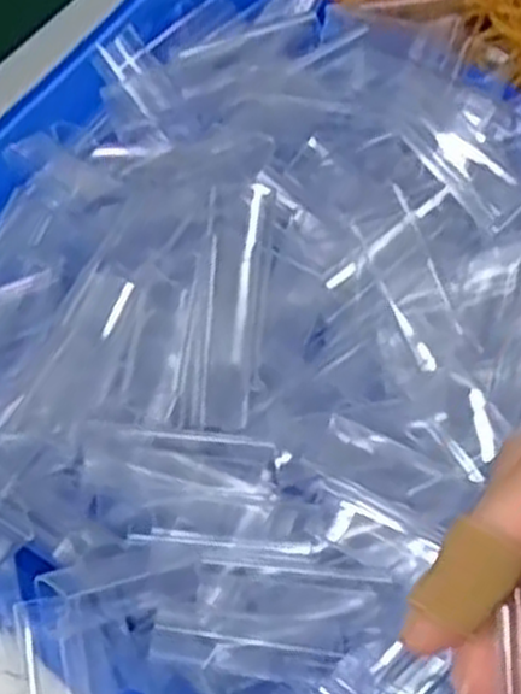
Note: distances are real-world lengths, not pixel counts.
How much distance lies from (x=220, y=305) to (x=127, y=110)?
10.1cm

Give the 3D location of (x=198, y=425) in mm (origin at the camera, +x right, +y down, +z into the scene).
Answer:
(-19, 25, 298)

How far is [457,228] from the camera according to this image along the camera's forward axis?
1.025 feet

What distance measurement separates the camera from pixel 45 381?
0.319 metres

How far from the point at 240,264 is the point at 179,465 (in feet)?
0.214

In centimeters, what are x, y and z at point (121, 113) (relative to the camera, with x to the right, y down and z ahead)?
(-4.9, -8.0, 37.0)

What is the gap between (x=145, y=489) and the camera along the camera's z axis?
29.2cm

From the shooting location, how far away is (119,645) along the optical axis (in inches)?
10.85

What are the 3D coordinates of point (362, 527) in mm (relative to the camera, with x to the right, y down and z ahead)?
(31, 56, 291)

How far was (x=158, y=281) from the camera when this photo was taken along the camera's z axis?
31.9 centimetres

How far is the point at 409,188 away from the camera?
319 mm

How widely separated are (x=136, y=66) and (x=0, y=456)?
0.503ft

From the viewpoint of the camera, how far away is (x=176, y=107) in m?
0.369

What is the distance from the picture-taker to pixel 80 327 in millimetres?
325

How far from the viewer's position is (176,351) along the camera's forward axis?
1.014 ft
